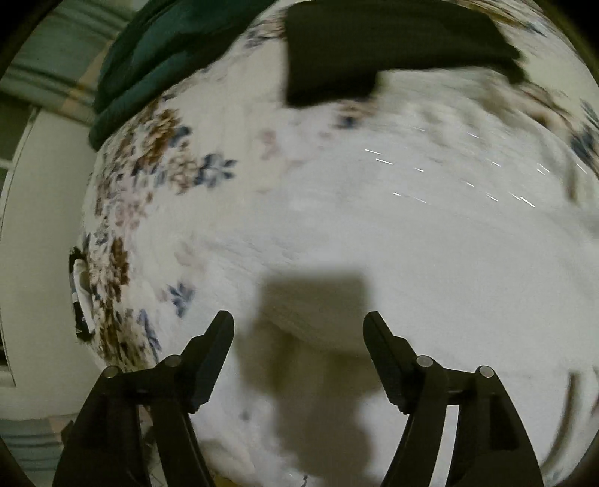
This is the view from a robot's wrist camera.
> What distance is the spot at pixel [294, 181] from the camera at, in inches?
7.3 inches
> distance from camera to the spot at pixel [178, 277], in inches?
9.8 inches
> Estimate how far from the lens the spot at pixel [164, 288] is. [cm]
26.2 centimeters
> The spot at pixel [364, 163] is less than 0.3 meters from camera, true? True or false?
True
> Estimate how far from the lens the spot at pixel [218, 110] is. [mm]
262 millimeters
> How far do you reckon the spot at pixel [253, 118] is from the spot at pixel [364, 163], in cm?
14.8 centimeters
